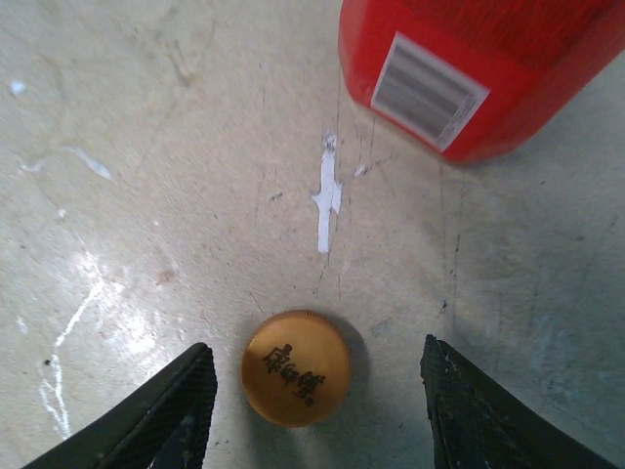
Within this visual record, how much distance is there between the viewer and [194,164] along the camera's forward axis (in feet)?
0.399

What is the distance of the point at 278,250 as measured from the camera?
11.7 centimetres

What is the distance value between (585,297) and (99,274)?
0.147m

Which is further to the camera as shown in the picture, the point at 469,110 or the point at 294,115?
the point at 294,115

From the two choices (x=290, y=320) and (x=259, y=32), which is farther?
(x=259, y=32)

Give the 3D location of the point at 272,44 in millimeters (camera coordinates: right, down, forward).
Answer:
(-13, -64, 129)

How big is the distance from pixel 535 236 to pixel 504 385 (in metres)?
0.045

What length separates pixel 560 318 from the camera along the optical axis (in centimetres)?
11.3

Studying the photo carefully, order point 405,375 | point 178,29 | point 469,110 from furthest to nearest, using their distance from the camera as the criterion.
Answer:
point 178,29 > point 405,375 > point 469,110

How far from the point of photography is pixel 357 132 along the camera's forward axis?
123mm

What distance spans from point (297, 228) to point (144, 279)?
0.161 feet

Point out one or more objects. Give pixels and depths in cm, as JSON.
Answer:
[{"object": "table", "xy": [117, 147], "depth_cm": 12.3}, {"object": "red bottle", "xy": [469, 68], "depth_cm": 7.8}, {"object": "orange cap", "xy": [294, 368], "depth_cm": 10.1}]

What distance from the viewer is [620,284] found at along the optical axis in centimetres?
11.4

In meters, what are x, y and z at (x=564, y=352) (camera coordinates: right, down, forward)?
(0.074, 0.035, 0.111)

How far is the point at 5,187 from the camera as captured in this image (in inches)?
4.75

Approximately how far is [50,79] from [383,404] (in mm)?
149

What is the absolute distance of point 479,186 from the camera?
12.0cm

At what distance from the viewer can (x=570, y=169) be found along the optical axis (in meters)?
0.121
